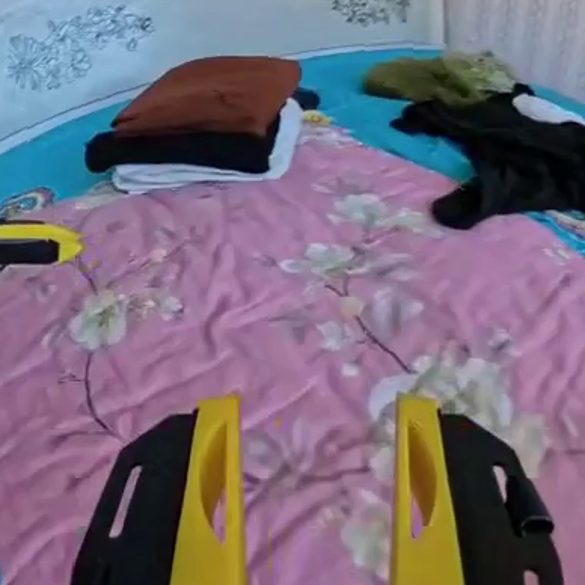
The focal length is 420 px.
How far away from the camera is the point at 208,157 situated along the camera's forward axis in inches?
24.16

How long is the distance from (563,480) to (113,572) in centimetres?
33.1

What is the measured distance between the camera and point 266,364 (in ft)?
1.250

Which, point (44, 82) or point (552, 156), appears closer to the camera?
point (552, 156)

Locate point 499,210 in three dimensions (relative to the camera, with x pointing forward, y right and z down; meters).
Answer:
(0.545, 0.280, -0.124)

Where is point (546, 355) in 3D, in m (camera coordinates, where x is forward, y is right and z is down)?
(0.358, 0.243, 0.050)

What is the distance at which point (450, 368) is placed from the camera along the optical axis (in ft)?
1.181

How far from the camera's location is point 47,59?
881 millimetres

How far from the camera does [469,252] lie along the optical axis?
48.2 cm

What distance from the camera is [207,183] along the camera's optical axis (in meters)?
0.641

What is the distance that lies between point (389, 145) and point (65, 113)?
79.0 cm

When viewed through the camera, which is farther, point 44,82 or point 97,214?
point 44,82

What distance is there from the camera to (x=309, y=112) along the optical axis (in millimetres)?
897

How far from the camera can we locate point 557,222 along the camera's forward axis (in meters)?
0.552

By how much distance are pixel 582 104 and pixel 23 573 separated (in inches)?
66.36

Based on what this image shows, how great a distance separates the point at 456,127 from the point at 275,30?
0.702 meters

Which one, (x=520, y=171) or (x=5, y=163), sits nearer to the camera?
(x=520, y=171)

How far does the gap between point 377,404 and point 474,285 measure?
7.46 inches

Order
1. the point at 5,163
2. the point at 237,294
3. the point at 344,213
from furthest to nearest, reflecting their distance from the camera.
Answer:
the point at 5,163 → the point at 344,213 → the point at 237,294

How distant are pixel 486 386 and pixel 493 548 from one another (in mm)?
310

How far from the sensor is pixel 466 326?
0.395 metres

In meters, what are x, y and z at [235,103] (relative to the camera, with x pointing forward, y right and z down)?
(0.606, -0.084, -0.281)

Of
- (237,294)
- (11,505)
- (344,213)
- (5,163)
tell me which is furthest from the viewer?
(5,163)
